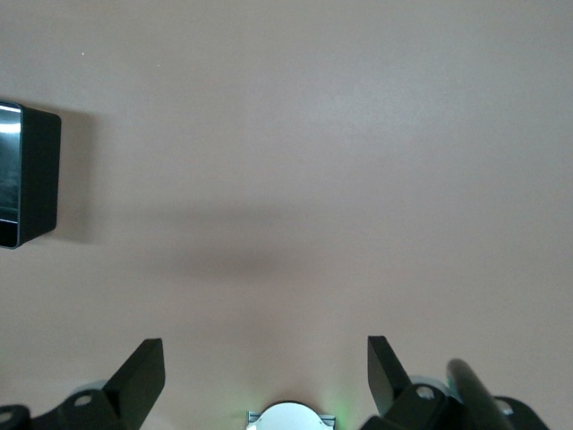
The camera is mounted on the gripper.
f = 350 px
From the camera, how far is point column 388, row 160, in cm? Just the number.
62.0
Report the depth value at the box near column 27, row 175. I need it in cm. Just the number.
55.6
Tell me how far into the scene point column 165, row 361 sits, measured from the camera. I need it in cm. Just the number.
71.9
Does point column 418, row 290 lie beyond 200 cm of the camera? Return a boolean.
False
